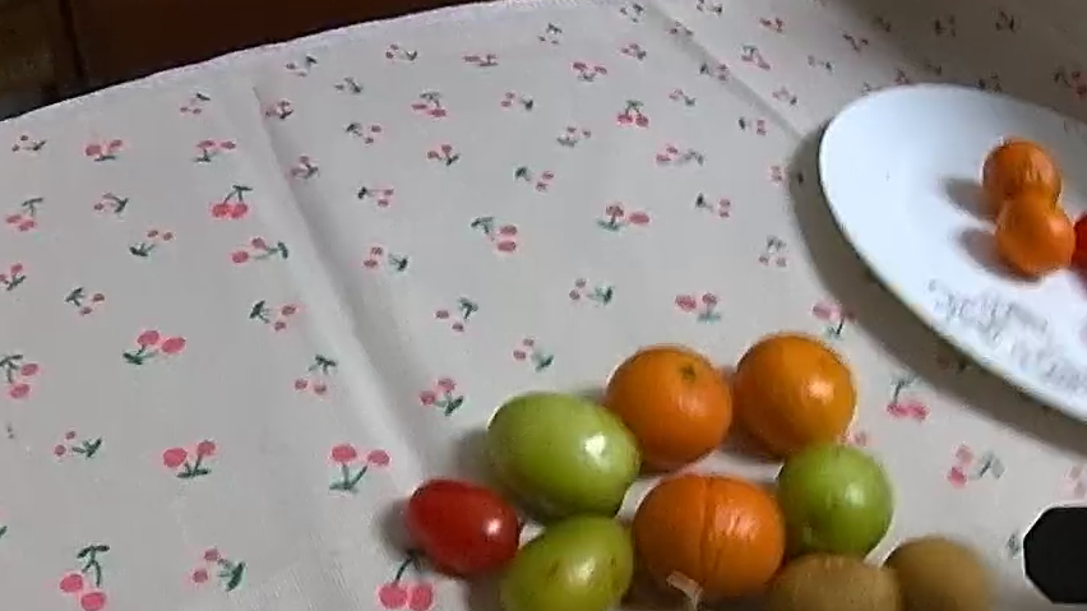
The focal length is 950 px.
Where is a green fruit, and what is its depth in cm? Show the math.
Location: (559, 452)
Endpoints: (490, 456), (639, 456)
Span in pixels = 639 - 490 = 149 px
Actual span: about 3.4 cm
Distance from the camera = focal length * actual span / span in pixels = 950 * 3.4 / 149 = 21.7 cm
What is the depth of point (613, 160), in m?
0.322
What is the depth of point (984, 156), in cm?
33.9
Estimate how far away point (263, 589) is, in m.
0.209
